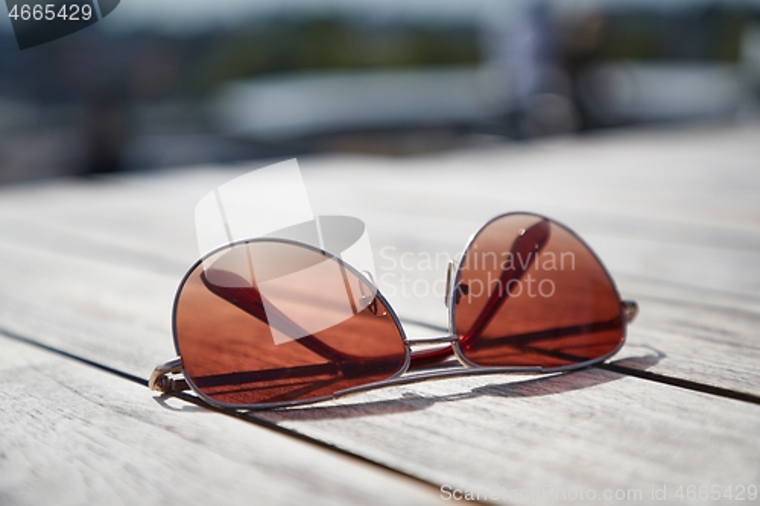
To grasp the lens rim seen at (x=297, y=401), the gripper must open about 0.06m.
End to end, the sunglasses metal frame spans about 0.13m.
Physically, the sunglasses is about 0.13m in length.
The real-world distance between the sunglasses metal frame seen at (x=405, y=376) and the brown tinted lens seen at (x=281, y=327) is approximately 0.04m.
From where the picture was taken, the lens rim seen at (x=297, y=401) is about 0.33m away.
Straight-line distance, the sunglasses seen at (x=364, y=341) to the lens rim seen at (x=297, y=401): 0.03m.
